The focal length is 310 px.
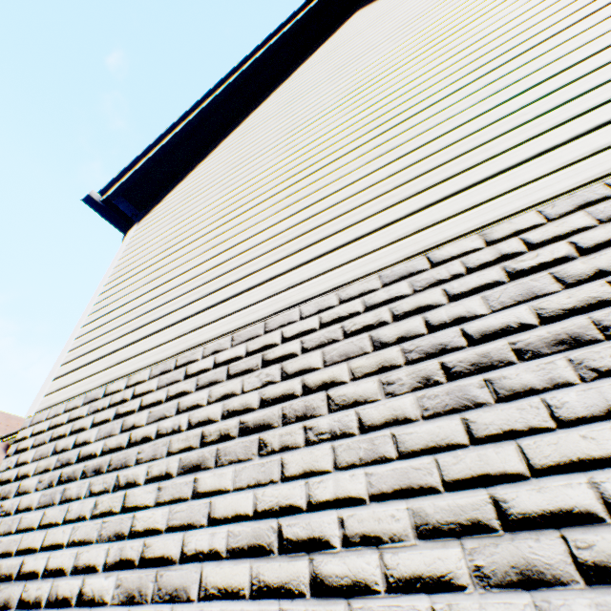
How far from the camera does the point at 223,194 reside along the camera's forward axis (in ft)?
12.1

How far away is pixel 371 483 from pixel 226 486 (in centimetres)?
69

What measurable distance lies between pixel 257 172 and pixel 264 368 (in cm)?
265

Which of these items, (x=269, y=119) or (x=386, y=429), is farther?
(x=269, y=119)

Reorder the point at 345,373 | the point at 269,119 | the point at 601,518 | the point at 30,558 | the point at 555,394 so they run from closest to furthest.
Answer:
the point at 601,518 → the point at 555,394 → the point at 345,373 → the point at 30,558 → the point at 269,119

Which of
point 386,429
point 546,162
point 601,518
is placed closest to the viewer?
point 601,518

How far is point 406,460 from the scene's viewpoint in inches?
43.5

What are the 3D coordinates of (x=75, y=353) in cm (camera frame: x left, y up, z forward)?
(237, -50, 315)

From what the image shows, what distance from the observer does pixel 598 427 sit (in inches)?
35.6

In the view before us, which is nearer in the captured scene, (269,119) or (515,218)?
(515,218)

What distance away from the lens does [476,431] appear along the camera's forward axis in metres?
1.05

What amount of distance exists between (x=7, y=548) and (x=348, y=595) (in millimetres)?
2320

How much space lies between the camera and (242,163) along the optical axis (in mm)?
3977

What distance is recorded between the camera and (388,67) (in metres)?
3.38

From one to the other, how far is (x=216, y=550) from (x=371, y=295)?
134cm

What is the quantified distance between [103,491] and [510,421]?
7.02ft

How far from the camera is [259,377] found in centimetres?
169

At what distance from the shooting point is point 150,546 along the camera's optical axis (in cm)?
143

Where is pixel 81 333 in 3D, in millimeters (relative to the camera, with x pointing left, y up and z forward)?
(2482, -312, 3387)

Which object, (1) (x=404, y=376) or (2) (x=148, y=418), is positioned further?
(2) (x=148, y=418)

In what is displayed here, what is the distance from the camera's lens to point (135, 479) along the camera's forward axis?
172cm

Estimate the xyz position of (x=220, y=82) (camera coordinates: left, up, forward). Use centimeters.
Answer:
(145, 379, 519)

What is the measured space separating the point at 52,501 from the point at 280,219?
8.32 ft
